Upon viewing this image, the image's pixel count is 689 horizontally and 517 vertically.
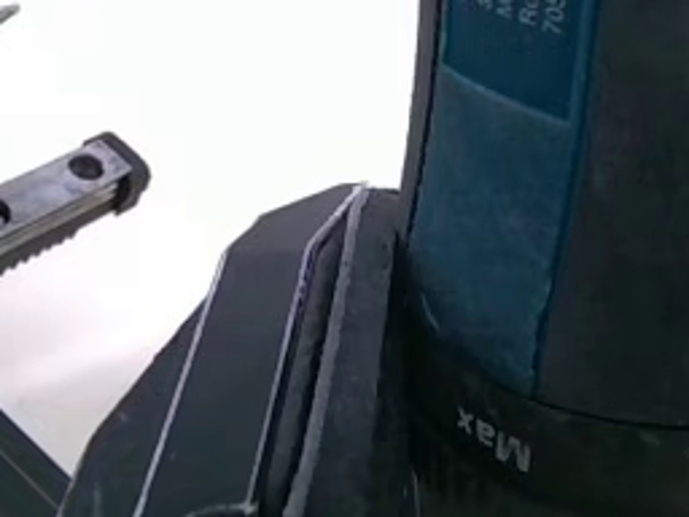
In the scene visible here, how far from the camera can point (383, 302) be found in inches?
3.00

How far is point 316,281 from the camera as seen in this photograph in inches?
2.99

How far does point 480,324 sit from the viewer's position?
7.3 centimetres

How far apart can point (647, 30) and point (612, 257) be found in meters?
0.014

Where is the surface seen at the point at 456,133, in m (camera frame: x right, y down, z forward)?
(0.007, -0.008, 0.069)

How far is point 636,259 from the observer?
65mm

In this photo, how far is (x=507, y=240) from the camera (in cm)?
6.8

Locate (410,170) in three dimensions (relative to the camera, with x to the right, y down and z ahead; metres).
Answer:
(0.005, -0.006, 0.077)

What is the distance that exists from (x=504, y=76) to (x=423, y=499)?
0.128 ft

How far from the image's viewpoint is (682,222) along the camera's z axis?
6.3 centimetres

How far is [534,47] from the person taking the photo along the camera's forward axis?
6.2 cm

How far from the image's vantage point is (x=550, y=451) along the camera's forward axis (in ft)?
0.241

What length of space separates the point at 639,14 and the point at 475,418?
32 mm

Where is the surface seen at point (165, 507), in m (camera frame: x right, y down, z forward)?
(-0.009, 0.013, 0.061)

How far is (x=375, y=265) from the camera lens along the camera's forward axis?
0.079 metres
